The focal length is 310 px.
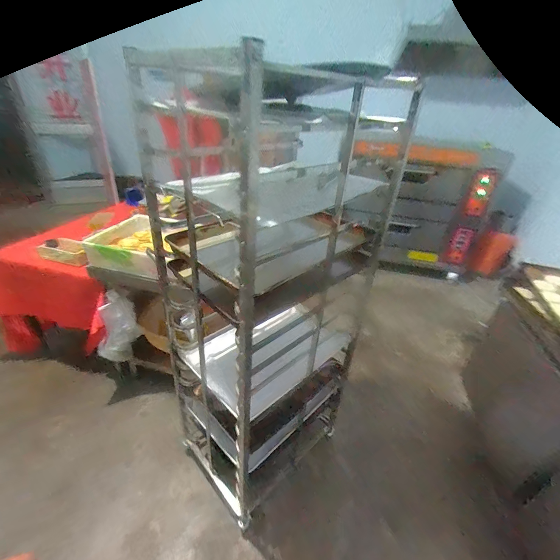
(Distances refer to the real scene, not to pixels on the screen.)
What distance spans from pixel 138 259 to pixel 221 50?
1.00 meters

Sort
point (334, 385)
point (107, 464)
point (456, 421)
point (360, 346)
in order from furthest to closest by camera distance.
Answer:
1. point (360, 346)
2. point (456, 421)
3. point (107, 464)
4. point (334, 385)

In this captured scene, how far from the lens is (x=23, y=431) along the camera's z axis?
1.61m

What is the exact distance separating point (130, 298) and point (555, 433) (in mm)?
1939

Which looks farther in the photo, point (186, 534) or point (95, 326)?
point (95, 326)

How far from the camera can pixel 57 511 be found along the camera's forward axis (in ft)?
4.29

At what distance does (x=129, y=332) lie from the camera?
64.73 inches

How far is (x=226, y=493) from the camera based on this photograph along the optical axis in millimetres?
1325

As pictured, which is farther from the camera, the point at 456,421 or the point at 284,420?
the point at 456,421

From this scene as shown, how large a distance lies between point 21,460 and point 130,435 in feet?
1.57

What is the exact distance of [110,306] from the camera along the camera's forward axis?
154.2 centimetres

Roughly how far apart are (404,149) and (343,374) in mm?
906

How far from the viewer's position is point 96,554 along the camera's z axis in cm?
119.8

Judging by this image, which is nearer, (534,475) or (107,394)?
(534,475)

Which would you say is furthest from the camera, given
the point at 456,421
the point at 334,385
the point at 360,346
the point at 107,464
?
the point at 360,346

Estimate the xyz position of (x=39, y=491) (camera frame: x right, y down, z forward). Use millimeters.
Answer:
(-1072, 943, 1369)

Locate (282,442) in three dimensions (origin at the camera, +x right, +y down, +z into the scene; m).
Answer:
(0.011, 0.638, 1.207)

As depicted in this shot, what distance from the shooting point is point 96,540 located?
1233 millimetres

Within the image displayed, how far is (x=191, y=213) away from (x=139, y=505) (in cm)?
131.5

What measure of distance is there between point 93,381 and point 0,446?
0.47 metres

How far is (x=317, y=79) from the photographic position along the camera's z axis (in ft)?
2.52

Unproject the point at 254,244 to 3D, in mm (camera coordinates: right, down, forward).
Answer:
(-60, -82, 715)

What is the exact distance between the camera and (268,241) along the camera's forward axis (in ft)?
2.54
